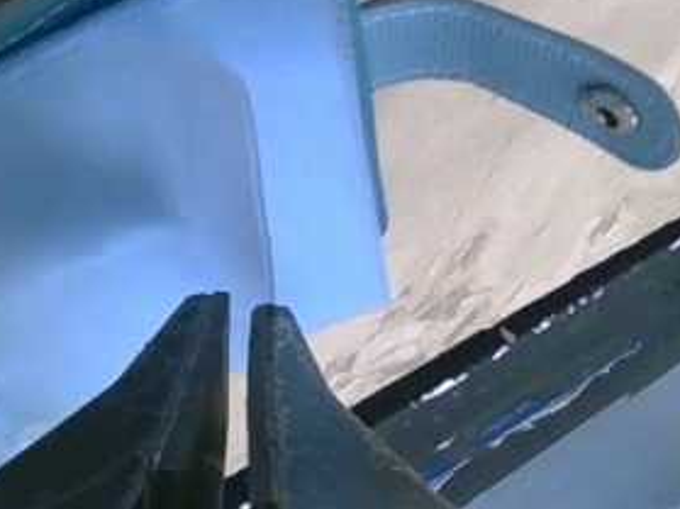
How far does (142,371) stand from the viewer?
0.113m

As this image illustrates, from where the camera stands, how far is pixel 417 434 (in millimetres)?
336

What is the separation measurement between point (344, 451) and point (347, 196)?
0.095 metres

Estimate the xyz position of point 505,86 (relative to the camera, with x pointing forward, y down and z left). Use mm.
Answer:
(175, -28, -28)

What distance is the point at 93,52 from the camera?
0.415 ft

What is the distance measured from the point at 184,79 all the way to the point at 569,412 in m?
0.327

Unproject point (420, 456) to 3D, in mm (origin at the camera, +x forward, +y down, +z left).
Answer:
(354, 66, -26)

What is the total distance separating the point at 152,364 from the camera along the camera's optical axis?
0.374 ft

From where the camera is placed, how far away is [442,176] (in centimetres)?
23.0

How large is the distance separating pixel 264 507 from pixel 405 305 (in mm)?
191

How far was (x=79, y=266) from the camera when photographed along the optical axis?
15.7 centimetres

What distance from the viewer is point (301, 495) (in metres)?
0.082

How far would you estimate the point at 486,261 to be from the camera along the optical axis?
0.283m

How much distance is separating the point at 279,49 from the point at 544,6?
78mm

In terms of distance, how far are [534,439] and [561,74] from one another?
0.931 feet

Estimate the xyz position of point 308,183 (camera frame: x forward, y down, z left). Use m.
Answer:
(0.175, -0.012, 0.005)

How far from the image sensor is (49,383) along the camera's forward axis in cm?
17.5

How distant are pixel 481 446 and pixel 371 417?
0.311ft
